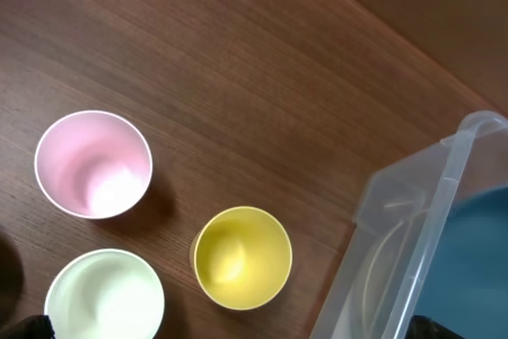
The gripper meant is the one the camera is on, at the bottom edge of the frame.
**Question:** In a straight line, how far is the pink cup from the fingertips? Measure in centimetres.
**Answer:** 27.2 cm

